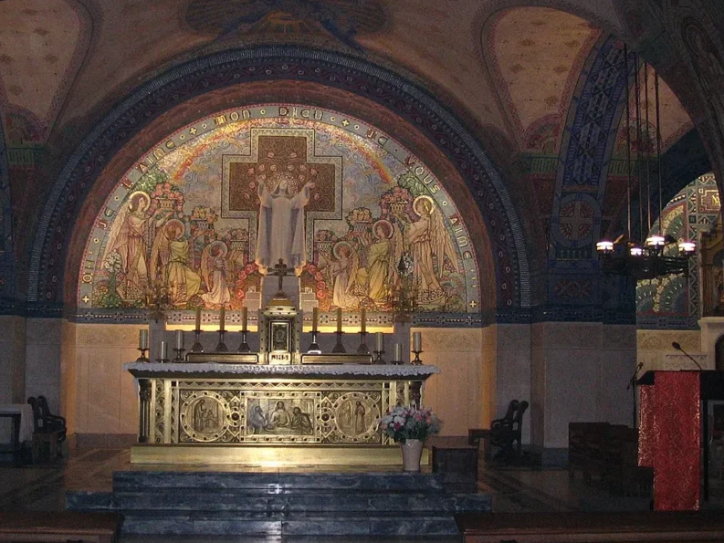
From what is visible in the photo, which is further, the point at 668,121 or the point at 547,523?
the point at 668,121

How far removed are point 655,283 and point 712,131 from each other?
10.1 m

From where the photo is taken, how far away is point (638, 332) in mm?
20072

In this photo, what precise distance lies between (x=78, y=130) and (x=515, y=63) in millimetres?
7149

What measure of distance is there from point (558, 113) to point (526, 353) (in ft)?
13.3

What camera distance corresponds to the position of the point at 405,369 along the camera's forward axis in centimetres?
1262

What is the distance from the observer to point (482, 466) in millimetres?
15819

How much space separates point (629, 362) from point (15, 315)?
9881 millimetres

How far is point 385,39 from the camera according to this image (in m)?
16.6

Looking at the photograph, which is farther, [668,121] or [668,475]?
[668,121]

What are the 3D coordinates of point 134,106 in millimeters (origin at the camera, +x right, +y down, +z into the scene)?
(-3803, -2765, 17144)

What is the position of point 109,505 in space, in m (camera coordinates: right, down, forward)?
(-2.54, 2.35, 10.31)

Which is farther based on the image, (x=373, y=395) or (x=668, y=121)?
(x=668, y=121)

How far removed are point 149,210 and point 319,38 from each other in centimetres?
433

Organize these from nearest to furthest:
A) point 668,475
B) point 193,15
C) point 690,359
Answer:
point 668,475
point 193,15
point 690,359

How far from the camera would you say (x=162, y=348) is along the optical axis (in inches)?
513

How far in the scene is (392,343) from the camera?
59.8ft

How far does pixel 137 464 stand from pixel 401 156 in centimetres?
854

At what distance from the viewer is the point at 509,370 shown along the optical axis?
56.9 feet

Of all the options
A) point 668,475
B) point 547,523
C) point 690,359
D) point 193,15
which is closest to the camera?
point 547,523

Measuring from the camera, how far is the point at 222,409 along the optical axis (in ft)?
41.7

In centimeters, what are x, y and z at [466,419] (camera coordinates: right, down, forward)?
(185, 263, 1847)

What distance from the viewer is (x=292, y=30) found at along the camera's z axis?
16.8 meters
